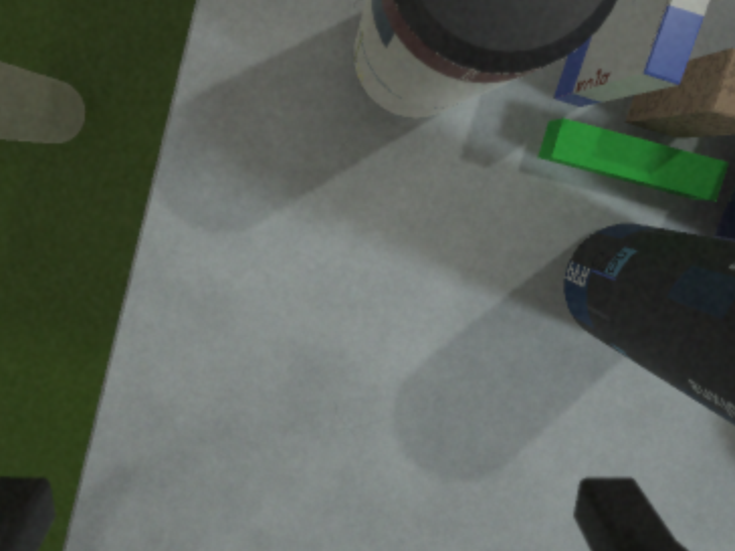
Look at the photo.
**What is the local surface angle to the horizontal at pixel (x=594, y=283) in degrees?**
90 degrees

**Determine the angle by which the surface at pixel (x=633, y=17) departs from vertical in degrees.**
0 degrees

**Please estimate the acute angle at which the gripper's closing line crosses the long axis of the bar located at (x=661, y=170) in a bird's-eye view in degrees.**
15 degrees

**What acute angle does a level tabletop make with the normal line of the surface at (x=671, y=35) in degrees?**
89 degrees

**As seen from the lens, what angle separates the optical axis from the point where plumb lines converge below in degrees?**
11 degrees

